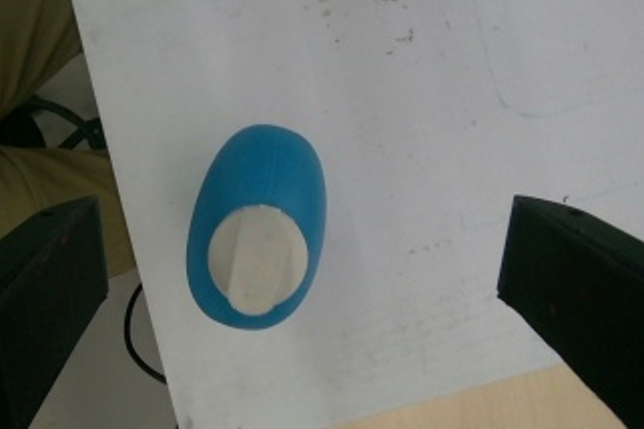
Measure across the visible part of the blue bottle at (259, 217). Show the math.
Real span ~ 8.2 cm
Edge pixels: (233, 325), (282, 128)
Span in pixels = sqrt((282 - 233)**2 + (325 - 128)**2) = 203 px
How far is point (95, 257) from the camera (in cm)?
9.0
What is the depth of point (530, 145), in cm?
34.5
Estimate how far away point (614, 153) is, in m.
0.35
